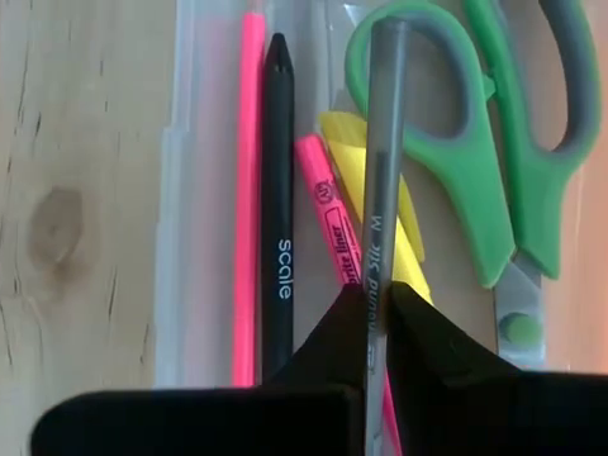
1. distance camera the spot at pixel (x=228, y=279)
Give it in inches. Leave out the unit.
5.3
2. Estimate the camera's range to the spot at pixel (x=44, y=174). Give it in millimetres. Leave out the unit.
140
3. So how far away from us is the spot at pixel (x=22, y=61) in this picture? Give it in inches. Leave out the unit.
5.5
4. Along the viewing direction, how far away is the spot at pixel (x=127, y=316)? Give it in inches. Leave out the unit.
5.5
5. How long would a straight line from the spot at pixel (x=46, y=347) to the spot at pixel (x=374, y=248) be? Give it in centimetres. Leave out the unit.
11.7
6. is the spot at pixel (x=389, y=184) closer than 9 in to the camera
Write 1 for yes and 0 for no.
1
